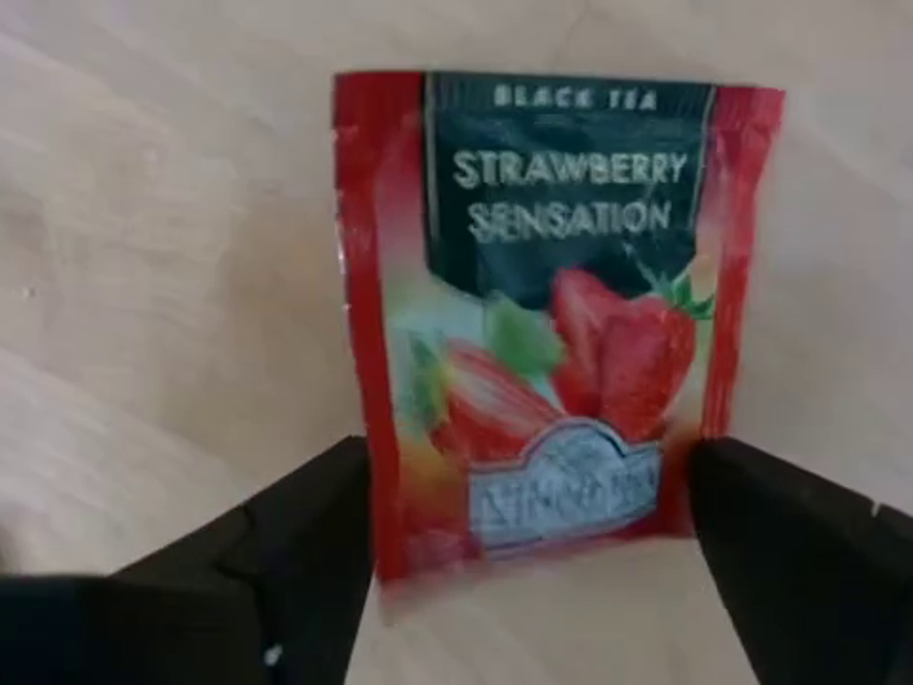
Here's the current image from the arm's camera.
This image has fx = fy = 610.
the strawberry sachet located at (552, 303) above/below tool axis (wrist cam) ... Up by 0.031 m.
